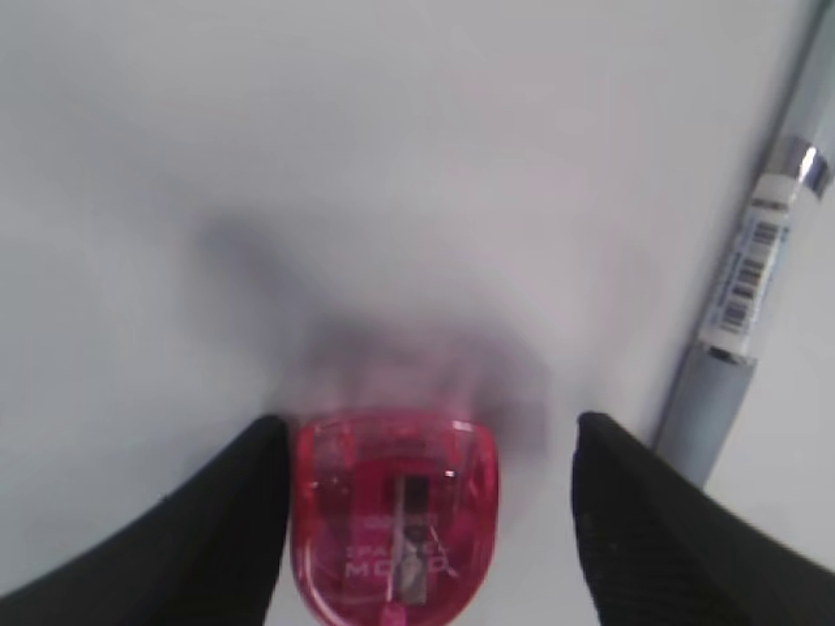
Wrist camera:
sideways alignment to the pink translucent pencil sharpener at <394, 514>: 0.6 cm to the left
